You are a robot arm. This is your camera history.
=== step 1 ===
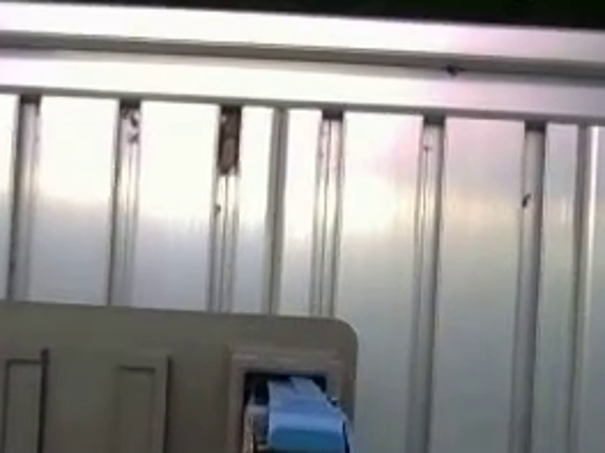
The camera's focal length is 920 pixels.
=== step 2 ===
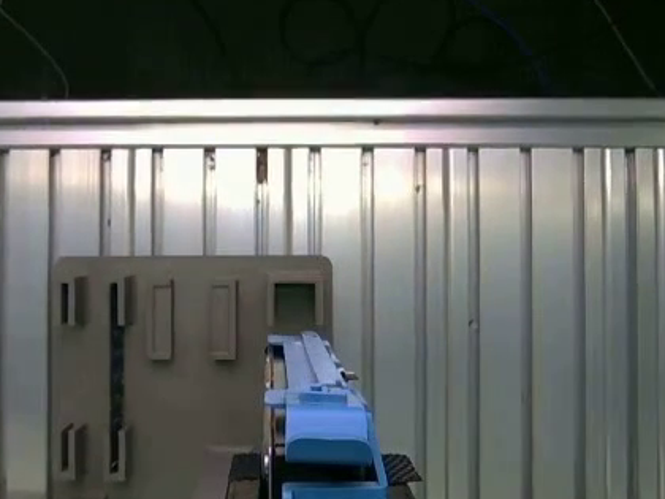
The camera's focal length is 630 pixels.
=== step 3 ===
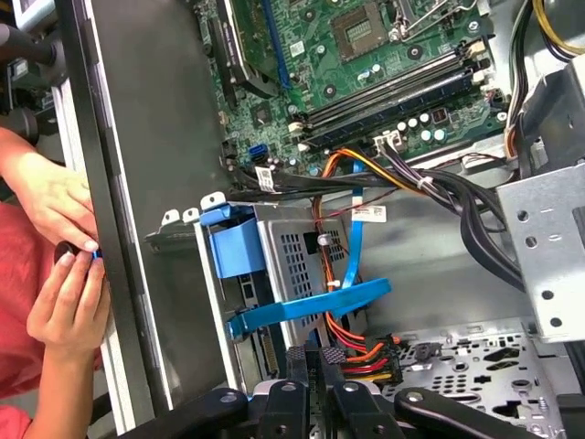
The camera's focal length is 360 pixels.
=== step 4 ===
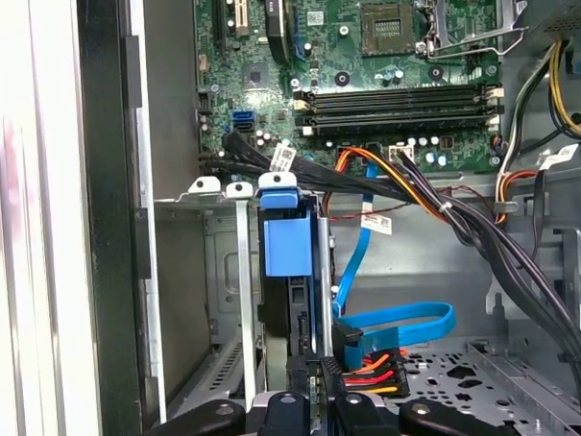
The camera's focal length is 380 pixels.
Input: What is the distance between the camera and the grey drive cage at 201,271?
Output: 31.9 cm
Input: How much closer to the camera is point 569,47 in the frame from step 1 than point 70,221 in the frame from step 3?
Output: 8.2 cm
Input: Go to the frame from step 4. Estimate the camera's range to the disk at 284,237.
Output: 17.6 cm
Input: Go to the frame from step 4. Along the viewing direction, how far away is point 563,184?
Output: 23.3 cm
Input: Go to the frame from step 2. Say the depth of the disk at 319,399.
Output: 14.5 cm
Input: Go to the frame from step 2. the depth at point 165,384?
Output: 45.6 cm
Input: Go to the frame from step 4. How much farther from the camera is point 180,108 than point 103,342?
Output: 10.4 cm
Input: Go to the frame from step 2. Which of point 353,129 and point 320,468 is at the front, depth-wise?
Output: Point 320,468
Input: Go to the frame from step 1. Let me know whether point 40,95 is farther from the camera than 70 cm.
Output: No
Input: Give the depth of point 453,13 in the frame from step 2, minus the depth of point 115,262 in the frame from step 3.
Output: 110.6 cm
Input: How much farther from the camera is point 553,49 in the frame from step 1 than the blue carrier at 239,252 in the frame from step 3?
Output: 16.9 cm
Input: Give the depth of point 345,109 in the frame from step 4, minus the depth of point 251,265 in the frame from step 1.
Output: -5.0 cm
